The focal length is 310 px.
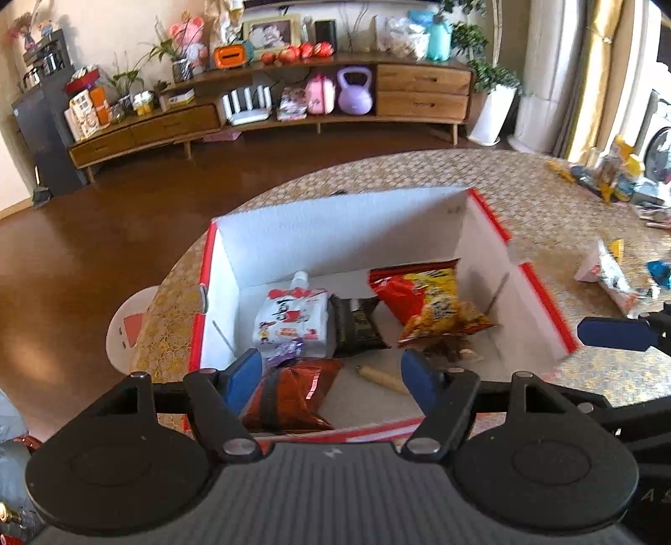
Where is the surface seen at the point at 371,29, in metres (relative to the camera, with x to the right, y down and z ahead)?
(0.225, -1.435, 1.371)

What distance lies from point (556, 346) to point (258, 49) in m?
1.902

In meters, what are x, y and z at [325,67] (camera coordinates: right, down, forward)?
(-0.037, -1.115, 1.379)

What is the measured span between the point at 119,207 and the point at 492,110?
2.127 meters

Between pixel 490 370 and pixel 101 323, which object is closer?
pixel 490 370

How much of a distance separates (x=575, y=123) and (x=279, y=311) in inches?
73.23

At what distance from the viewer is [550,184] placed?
0.502 m

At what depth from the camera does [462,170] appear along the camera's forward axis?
525 millimetres

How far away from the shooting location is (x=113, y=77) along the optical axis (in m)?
1.335

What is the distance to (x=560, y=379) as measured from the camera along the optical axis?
0.265 meters

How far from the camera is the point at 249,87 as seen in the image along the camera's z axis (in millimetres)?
1479

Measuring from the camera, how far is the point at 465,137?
1.624 meters

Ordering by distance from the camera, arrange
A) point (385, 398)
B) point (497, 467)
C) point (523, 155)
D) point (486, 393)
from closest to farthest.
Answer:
point (497, 467)
point (486, 393)
point (385, 398)
point (523, 155)

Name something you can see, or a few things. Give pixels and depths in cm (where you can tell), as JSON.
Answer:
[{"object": "white pouch", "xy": [293, 318], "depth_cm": 30.1}, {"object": "dark packet", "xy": [357, 327], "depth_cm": 29.5}, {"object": "white snack packet", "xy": [617, 281]}, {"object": "red-and-white cardboard box", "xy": [335, 226], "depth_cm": 32.6}, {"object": "red-yellow chip bag", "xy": [432, 302], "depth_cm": 26.5}, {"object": "thin stick snack", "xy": [381, 377], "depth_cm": 28.0}]

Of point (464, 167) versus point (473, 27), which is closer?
point (464, 167)

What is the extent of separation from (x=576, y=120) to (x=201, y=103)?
6.712ft

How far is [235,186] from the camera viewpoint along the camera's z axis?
56.07 inches

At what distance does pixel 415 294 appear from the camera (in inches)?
11.13
